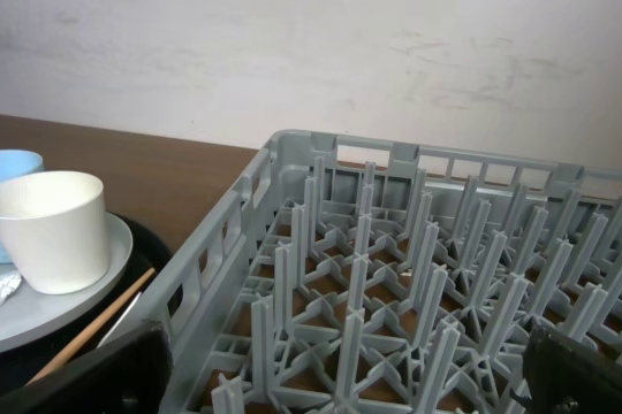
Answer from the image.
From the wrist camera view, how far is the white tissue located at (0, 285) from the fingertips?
I'd put it at 36.8 cm.
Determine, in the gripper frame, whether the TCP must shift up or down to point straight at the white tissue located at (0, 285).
You'd move down.
